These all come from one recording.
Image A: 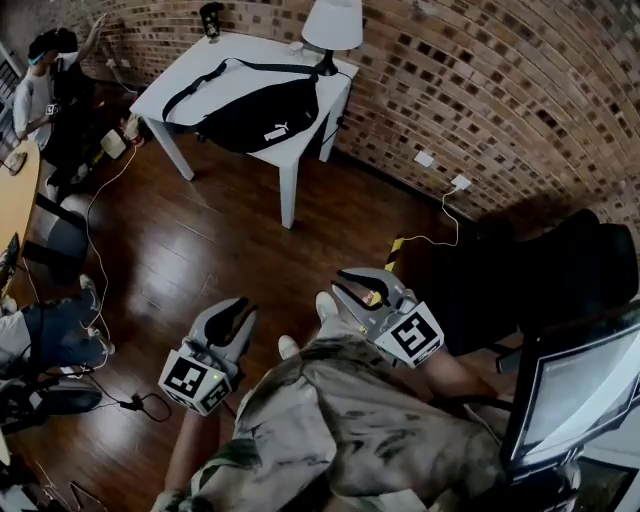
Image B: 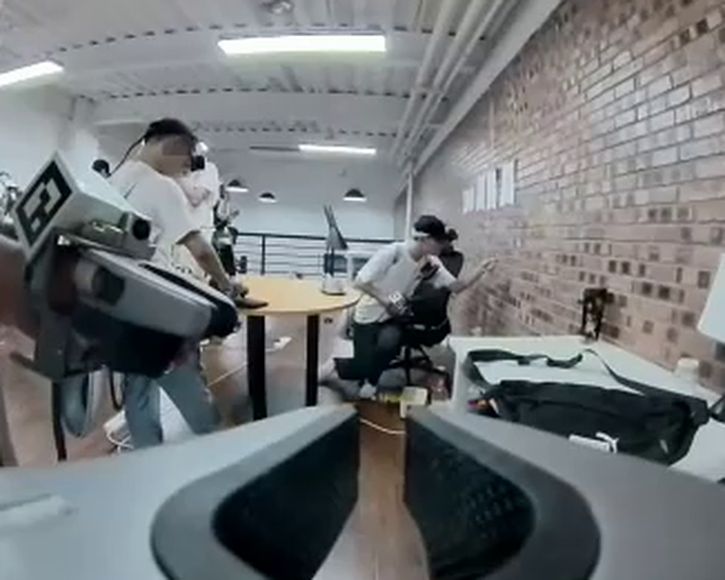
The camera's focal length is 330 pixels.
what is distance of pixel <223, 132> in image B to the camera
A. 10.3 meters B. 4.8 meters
B
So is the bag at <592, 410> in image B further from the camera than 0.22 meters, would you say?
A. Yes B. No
A
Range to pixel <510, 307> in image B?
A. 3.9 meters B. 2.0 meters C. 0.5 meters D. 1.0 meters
B
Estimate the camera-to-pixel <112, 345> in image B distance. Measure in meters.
0.2 meters
